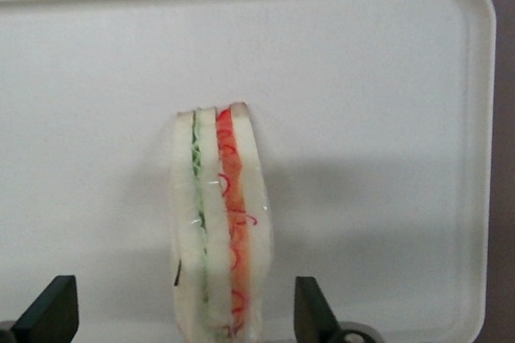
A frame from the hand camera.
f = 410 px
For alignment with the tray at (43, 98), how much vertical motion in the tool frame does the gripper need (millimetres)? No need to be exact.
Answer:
72 mm up in the wrist view.
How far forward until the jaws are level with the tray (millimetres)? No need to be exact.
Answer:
About 113 mm along the axis.
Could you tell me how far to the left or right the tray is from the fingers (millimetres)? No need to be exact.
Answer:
Roughly 101 mm left.
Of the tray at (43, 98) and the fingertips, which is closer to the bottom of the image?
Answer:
The fingertips are nearer the bottom of the image than the tray at (43, 98).
